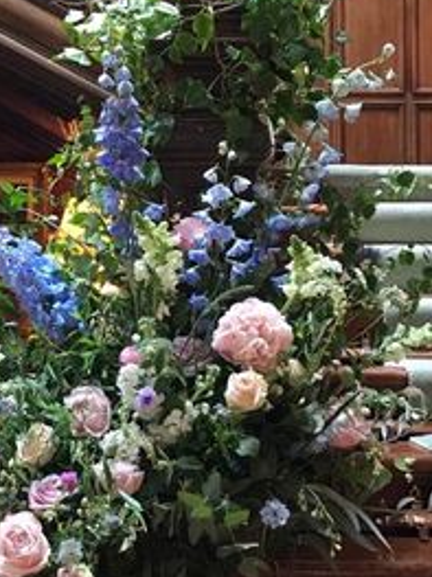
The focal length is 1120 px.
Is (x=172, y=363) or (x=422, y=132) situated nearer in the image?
(x=172, y=363)

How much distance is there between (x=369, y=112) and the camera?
5.83 meters

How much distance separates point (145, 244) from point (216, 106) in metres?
0.34

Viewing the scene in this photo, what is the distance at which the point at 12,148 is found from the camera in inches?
168

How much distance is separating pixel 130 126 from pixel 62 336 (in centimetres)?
34

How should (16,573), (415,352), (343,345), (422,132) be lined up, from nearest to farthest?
1. (16,573)
2. (343,345)
3. (415,352)
4. (422,132)

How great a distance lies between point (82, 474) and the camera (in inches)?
59.7

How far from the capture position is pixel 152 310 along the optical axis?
164 centimetres

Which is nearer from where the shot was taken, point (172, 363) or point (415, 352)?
point (172, 363)

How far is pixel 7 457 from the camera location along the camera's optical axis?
1558 millimetres

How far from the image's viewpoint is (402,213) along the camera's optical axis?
3136 mm

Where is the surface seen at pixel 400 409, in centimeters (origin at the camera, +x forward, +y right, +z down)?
(191, 31, 20)

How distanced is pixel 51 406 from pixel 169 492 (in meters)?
0.21

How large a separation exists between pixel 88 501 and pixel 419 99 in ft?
15.3

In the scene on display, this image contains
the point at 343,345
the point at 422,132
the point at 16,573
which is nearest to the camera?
the point at 16,573

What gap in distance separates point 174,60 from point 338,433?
67 cm

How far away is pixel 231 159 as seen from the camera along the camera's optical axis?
5.83 ft

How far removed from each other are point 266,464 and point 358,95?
4240 mm

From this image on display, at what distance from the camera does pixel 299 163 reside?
1.79 m

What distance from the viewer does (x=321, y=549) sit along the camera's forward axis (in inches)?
63.0

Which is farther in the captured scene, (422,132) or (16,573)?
(422,132)

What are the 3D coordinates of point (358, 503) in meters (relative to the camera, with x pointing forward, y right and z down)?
(1.71, 0.22, 0.33)

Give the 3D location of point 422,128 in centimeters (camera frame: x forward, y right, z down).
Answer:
(581, 105, -82)
